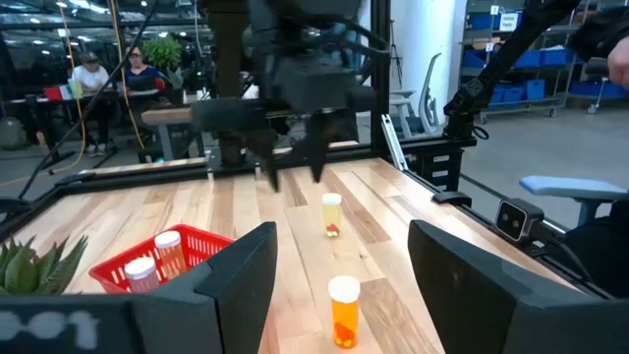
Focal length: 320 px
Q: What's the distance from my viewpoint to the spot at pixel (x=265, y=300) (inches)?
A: 3.6 inches
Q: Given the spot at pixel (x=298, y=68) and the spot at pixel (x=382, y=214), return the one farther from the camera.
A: the spot at pixel (x=382, y=214)
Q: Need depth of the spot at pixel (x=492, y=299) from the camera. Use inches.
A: 2.4 inches
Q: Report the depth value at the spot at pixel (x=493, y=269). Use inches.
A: 2.7 inches
